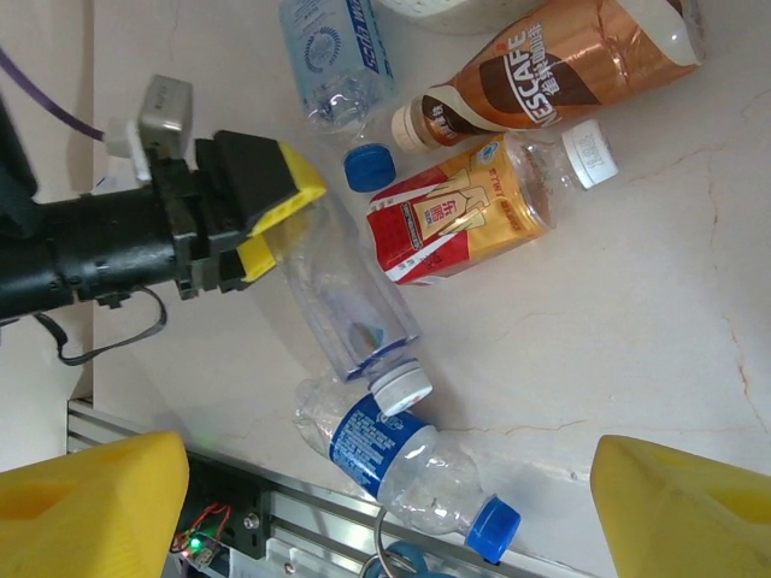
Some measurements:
Rejecting the object shown lower in the frame, which of the red-labelled bottle located at (x=464, y=223) or the white cap located at (x=401, y=389) would be chosen?
A: the white cap
B: the red-labelled bottle

B: the red-labelled bottle

In a Cartesian frame with y pointing up over the image, would subtracting the y of the brown coffee bottle located at (x=554, y=66) from the y of the blue cap located at (x=493, y=530) give a positive or negative number?
A: positive
B: negative

B: negative

If the gripper was sweeping leftward in the camera view to line up with the brown coffee bottle located at (x=554, y=66) and stopped now, which describes its error, stopped short or overshot?
A: overshot
B: stopped short

A: overshot

Which of the image's two halves, left or right, should you print if you want the brown coffee bottle located at (x=554, y=66) out of the print?
A: left
B: right

A: left

